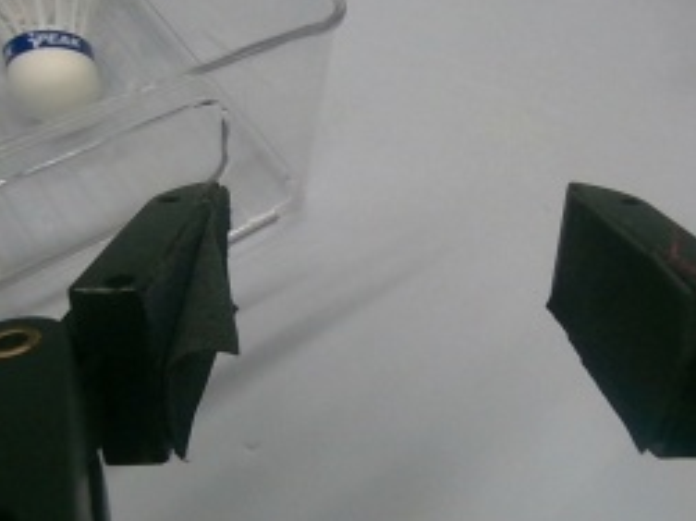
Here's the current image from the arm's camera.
Tell me the distance from the camera to pixel (x=414, y=37).
A) 9.2 cm
B) 25.9 cm
C) 15.5 cm
D) 5.5 cm
Answer: B)
Estimate, in the real 3D scene, the distance from pixel (x=691, y=483) to pixel (x=544, y=217).
A) 10.0 cm
B) 20.3 cm
Answer: A)
What's the camera depth reading for pixel (x=250, y=81)?
A) 13.8 cm
B) 6.7 cm
C) 28.3 cm
Answer: A)
Can you tell how far pixel (x=544, y=217) is from the camera?
A) 38.5 cm
B) 22.3 cm
Answer: B)
What's the depth to pixel (x=691, y=483)?
A) 68.2 cm
B) 35.2 cm
C) 18.2 cm
D) 132.0 cm
Answer: C)
What's the z-distance of pixel (x=6, y=134) from the camera?
A) 12.9 cm
B) 20.0 cm
Answer: B)
